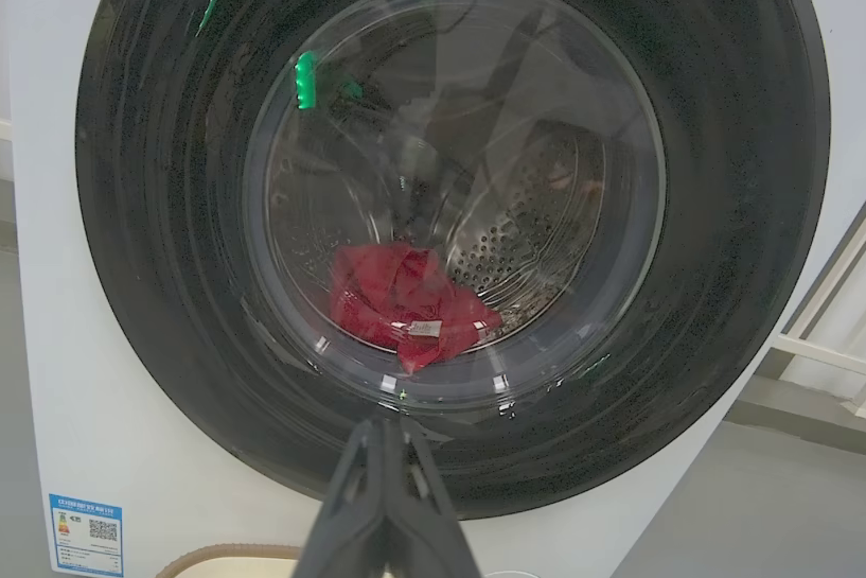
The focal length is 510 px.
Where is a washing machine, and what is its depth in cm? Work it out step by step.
Pixel: (573, 149)
Endpoints: (23, 304), (794, 304)
Size in the image = 794 − 23 = 771 px
Actual size ≈ 53.3 cm
Depth = focal length × actual size / size in the image = 510 × 53.3 / 771 = 35.3 cm
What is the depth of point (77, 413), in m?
0.404
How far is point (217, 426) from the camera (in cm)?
37.5
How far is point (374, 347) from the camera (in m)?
0.473
